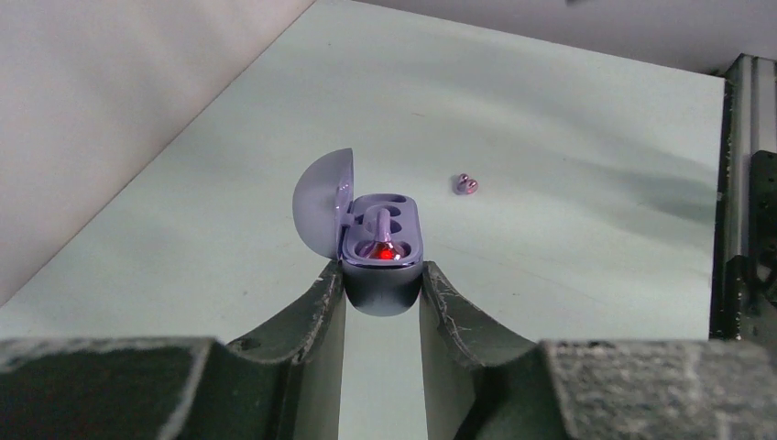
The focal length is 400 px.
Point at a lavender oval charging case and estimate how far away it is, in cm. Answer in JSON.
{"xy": [338, 224], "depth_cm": 12.7}
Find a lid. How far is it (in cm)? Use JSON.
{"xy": [322, 201], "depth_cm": 12.6}
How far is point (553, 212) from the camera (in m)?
0.473
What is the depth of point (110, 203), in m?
0.517
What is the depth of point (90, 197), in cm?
50.2
